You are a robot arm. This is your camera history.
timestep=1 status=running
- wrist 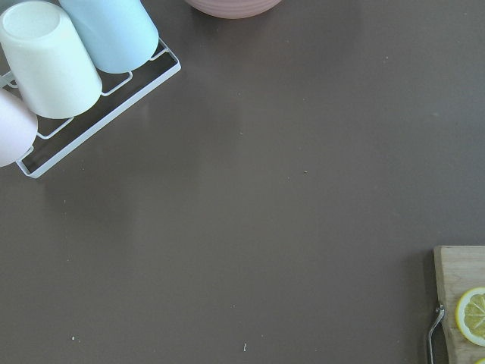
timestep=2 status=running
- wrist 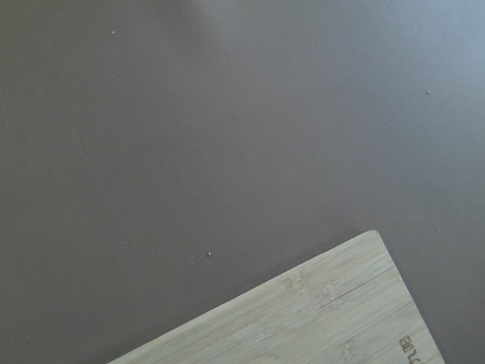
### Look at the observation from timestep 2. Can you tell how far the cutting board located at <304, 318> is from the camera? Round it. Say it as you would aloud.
eleven inches

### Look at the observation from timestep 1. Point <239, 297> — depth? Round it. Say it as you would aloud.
fifteen inches

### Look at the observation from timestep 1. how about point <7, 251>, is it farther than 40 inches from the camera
no

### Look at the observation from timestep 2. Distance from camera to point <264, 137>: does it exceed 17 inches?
no

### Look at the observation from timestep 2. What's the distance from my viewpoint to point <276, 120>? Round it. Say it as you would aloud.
thirteen inches

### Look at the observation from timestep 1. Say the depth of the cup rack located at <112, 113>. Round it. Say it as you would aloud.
seventeen inches

